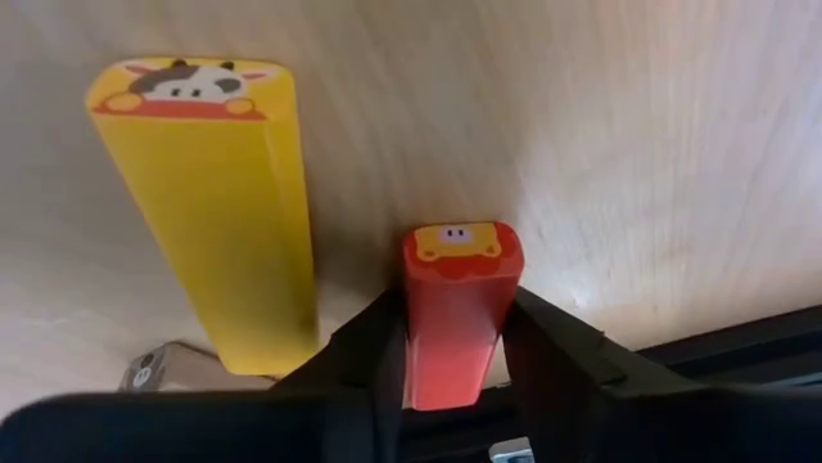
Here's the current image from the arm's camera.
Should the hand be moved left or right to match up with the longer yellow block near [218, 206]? It's left for the longer yellow block near [218, 206].
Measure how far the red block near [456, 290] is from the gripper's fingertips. Looks like 2.6 centimetres.
